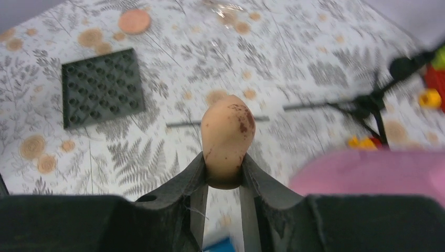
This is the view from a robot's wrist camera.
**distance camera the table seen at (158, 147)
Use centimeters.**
35.4 cm.

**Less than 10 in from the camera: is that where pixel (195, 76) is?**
No.

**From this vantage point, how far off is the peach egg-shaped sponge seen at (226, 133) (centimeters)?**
11.1 cm.

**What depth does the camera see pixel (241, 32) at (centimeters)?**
43.0 cm.

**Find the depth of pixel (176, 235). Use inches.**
2.3 in.

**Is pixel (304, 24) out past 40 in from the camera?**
No.

